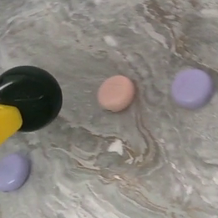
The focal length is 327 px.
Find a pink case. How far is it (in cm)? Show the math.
Pixel: (116, 94)
Edge pixels: (103, 106), (130, 79)
Size in pixels = √((130 − 103)² + (106 − 79)²) = 38 px
Physical size ≈ 4.8 cm
Distance from the camera = focal length × physical size / size in pixels = 327 × 4.8 / 38 = 41.3 cm
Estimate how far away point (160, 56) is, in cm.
44.0
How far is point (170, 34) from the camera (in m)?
0.45
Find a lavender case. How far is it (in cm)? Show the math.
Pixel: (191, 88)
Edge pixels: (172, 81), (211, 95)
Size in pixels = √((211 − 172)² + (95 − 81)²) = 41 px
Physical size ≈ 4.8 cm
Distance from the camera = focal length × physical size / size in pixels = 327 × 4.8 / 41 = 38.3 cm
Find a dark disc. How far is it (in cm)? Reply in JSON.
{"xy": [27, 98], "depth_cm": 22.2}
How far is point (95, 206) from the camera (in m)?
0.35
